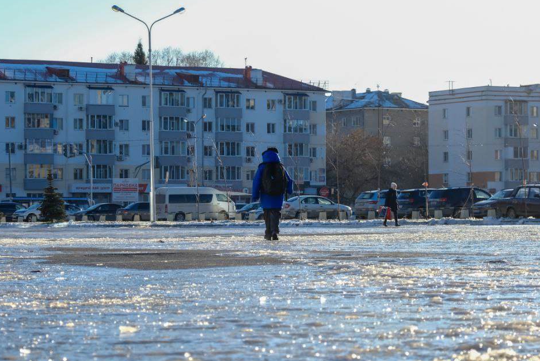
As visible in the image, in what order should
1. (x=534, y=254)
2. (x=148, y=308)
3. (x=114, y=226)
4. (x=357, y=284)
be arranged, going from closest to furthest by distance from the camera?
(x=148, y=308), (x=357, y=284), (x=534, y=254), (x=114, y=226)

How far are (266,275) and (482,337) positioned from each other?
4.58 meters

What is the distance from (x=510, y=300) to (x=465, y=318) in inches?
46.5

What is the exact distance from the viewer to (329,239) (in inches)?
817

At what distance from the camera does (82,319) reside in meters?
6.46

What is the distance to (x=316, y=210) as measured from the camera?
54286 mm

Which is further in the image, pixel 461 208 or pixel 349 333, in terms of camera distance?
pixel 461 208

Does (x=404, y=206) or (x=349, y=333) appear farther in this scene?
(x=404, y=206)

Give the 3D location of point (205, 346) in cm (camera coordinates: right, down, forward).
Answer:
(-32, 81, 525)

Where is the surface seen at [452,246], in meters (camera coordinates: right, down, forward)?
(2.80, 1.01, 16.53)

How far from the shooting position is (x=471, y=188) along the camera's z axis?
48.6 metres

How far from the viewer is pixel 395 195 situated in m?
35.3

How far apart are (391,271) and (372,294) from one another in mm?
2542

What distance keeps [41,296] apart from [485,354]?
4.09 metres

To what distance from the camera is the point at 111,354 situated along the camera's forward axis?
16.3ft

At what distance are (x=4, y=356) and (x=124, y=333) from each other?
0.90m

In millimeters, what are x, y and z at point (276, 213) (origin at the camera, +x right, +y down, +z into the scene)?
(123, 616, 20027)

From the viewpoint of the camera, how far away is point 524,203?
149 ft

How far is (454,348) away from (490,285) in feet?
12.1

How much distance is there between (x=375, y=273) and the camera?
10.1 meters

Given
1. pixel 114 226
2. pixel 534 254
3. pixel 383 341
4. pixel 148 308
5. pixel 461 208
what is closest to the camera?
pixel 383 341

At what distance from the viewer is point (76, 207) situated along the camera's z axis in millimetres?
71888
